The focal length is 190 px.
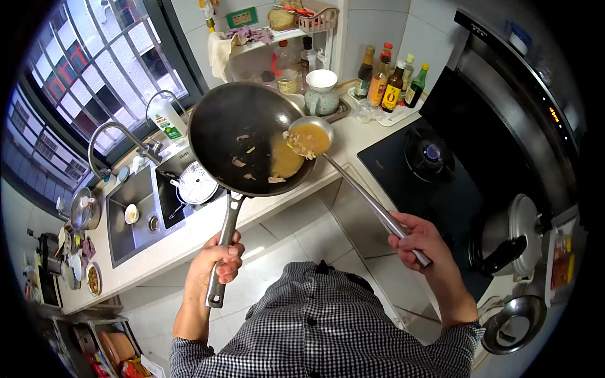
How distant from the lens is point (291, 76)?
2.293 feet

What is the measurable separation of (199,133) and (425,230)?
1.579 ft

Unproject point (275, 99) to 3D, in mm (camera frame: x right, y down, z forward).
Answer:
(-71, -282, 621)

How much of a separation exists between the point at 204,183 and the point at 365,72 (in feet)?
2.62

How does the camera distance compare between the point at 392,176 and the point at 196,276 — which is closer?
the point at 196,276

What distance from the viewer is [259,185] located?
1.568ft

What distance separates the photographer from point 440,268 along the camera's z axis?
8.07 inches

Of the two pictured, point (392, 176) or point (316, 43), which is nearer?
point (392, 176)

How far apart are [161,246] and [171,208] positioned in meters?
0.23

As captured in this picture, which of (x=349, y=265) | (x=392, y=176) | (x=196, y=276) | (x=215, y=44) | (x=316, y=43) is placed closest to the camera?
(x=196, y=276)

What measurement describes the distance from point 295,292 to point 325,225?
97.3 cm

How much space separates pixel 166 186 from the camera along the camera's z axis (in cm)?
76.1

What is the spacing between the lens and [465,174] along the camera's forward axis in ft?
1.72

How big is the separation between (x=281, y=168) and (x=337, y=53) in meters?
0.50

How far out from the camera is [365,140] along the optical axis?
66.3 cm

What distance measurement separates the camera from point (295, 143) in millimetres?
489

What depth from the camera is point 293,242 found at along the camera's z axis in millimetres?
1271

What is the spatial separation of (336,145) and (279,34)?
0.44m

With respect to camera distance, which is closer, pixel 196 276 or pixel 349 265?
pixel 196 276

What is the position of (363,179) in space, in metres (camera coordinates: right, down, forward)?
(0.218, -0.008, 0.604)

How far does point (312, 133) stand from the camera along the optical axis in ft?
1.65

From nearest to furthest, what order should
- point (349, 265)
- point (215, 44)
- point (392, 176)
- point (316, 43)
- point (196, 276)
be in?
point (196, 276)
point (215, 44)
point (392, 176)
point (316, 43)
point (349, 265)

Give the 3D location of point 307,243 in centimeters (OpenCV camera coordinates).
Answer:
(7.4, 41.2, 125.3)
